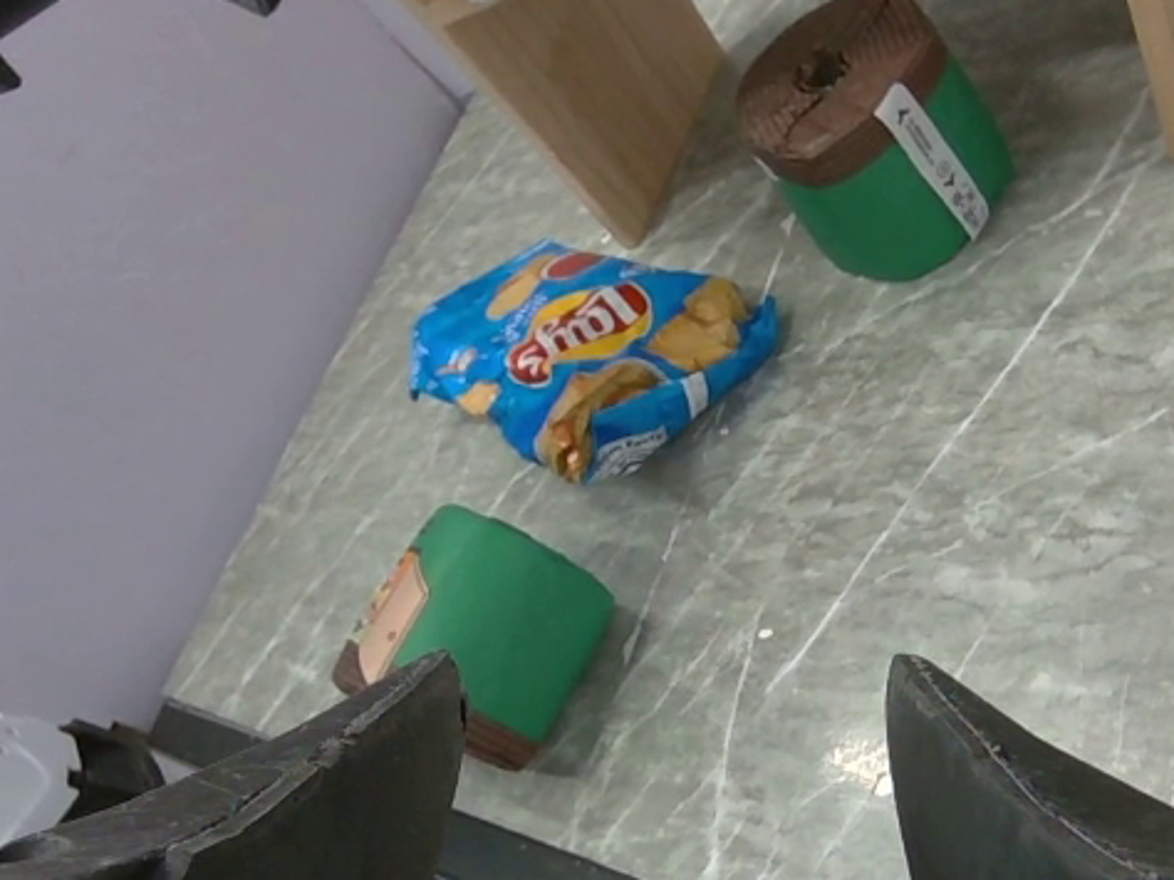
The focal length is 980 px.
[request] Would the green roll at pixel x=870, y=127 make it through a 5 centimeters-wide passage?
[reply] no
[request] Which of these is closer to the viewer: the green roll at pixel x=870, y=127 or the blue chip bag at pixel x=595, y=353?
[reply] Going with the green roll.
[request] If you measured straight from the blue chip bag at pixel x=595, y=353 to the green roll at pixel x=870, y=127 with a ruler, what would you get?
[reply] Best guess: 20 centimeters.
